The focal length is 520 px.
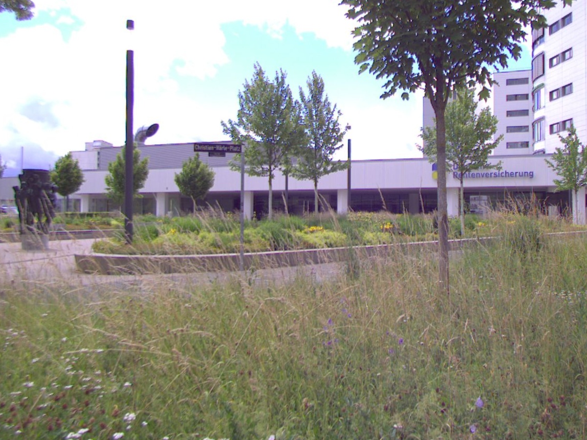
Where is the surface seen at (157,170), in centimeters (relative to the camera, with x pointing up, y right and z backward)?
(481, -1350, -5359)

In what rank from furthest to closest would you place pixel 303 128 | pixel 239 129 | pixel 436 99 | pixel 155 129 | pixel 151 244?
pixel 155 129, pixel 239 129, pixel 303 128, pixel 151 244, pixel 436 99

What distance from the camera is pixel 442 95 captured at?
18.7 feet

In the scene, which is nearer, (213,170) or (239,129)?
(239,129)

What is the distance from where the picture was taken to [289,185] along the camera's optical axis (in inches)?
1875

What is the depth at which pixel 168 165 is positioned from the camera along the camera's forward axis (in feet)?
174

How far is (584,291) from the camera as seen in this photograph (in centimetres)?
633

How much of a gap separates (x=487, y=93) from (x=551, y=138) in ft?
166

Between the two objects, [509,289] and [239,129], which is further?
[239,129]

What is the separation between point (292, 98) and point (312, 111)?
1.82 meters

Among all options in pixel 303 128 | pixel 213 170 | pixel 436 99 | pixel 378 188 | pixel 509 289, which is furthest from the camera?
pixel 213 170

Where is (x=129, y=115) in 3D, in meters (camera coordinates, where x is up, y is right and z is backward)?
(2.63, -4.25, -13.97)

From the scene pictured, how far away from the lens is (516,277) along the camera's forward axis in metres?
7.11

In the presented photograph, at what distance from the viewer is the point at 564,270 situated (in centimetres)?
669

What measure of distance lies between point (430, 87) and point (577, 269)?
337 centimetres

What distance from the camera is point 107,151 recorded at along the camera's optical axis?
67391mm

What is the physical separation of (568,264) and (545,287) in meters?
1.57

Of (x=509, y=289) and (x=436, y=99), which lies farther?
(x=509, y=289)

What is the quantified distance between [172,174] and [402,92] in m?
48.6

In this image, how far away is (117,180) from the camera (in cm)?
3569

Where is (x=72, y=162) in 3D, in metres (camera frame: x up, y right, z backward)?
(3.98, -15.69, -38.96)

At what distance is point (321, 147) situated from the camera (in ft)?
77.3

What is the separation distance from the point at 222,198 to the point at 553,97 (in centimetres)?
3735
